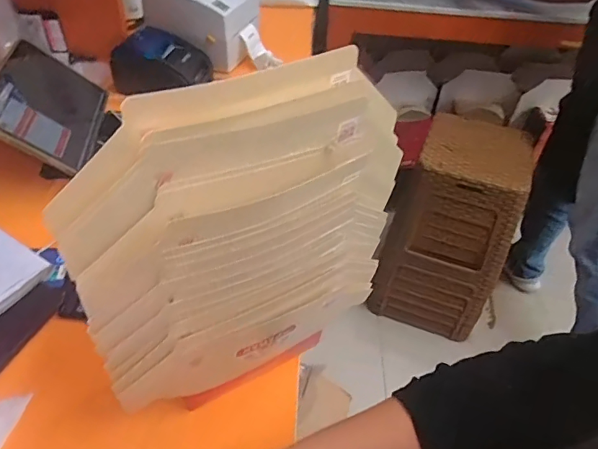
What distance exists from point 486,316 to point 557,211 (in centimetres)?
41.0

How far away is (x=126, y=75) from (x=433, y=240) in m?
0.89

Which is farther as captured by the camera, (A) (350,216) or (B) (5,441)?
(B) (5,441)

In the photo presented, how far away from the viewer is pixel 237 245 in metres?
0.34

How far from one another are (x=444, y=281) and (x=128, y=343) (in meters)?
1.17

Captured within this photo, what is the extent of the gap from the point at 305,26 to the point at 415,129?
0.59 meters

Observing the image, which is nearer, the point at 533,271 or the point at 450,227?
the point at 450,227

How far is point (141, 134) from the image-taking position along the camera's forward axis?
0.28 metres

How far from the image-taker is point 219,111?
0.955 ft

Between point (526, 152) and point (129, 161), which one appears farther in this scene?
point (526, 152)

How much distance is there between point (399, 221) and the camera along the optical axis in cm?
132.3

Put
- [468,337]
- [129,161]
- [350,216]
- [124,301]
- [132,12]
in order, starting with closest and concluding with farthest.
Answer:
1. [129,161]
2. [124,301]
3. [350,216]
4. [132,12]
5. [468,337]

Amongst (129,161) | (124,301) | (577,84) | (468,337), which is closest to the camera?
(129,161)

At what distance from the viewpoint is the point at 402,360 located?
58.45 inches

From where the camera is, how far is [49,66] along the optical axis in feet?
2.77

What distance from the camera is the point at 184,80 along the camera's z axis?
983 millimetres

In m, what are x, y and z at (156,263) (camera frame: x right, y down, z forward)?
(-0.098, 0.027, 0.326)

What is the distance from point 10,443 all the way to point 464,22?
59.68 inches

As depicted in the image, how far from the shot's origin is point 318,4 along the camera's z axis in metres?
1.36

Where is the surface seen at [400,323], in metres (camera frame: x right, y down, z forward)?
(0.330, 0.321, 1.544)

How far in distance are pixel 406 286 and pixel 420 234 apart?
0.642 feet

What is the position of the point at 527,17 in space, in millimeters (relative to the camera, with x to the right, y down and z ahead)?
(711, -645, 1478)

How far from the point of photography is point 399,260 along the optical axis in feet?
4.57
